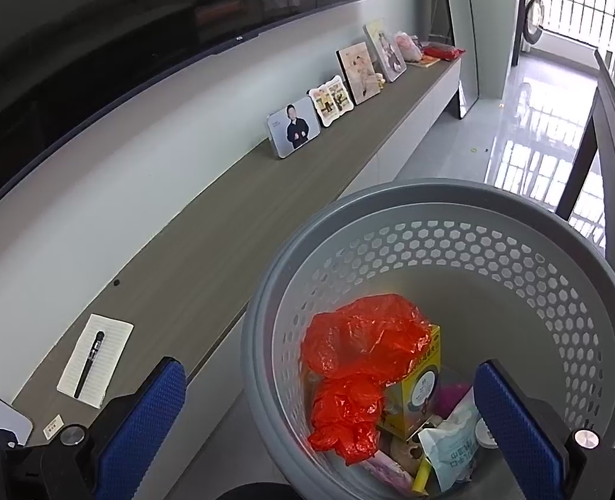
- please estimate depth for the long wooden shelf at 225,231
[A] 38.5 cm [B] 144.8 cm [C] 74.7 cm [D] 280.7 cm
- [C]
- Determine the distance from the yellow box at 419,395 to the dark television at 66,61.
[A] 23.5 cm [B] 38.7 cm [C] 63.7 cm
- [C]
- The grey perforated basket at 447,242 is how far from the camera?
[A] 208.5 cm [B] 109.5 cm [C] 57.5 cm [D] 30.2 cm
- [D]
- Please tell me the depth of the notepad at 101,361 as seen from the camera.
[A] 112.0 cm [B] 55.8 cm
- [B]
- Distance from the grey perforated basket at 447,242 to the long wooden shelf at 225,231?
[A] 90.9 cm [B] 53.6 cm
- [B]
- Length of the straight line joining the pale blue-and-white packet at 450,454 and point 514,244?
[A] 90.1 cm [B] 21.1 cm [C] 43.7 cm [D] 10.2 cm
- [B]
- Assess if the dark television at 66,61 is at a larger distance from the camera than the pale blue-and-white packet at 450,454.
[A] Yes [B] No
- [A]
